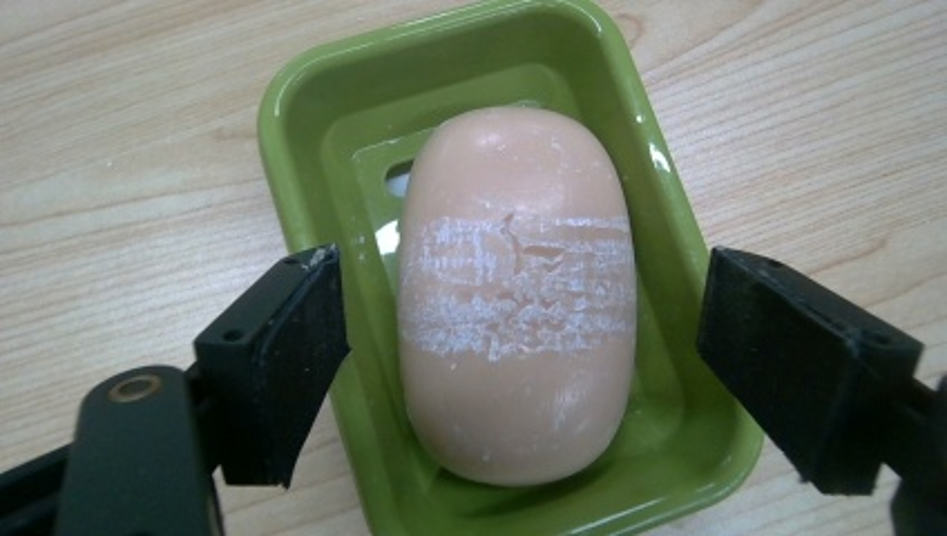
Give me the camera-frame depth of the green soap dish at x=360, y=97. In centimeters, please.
12.2 cm.

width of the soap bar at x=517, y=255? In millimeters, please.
54 mm.

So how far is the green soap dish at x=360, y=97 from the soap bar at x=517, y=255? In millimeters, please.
57 mm.

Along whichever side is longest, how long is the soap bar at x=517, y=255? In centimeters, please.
8.6 cm.

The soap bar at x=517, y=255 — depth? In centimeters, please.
10.6 cm.

